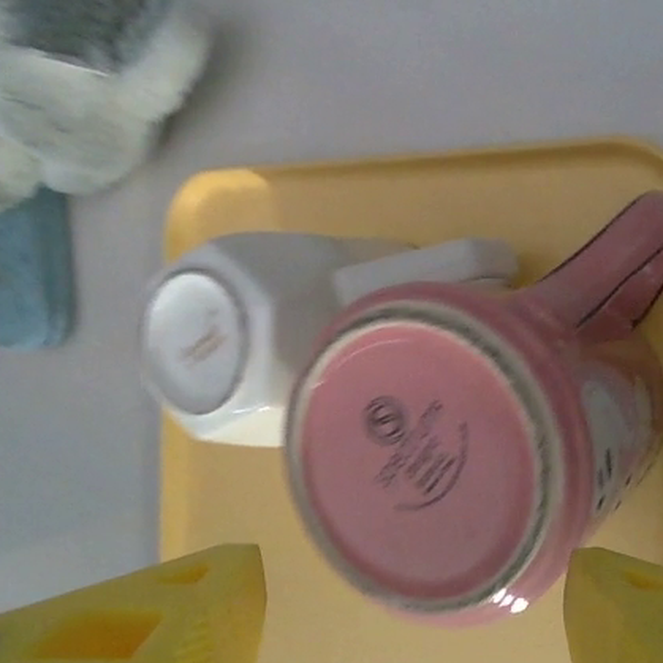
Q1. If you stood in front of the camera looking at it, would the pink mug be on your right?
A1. no

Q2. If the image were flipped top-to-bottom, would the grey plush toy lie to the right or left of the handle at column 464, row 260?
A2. left

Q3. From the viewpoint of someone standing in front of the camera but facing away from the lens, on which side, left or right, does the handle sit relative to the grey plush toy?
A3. right

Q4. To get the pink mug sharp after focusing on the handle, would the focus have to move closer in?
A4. yes

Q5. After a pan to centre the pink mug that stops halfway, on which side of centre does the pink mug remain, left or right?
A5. right

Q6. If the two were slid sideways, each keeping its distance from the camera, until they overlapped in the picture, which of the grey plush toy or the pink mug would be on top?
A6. the pink mug

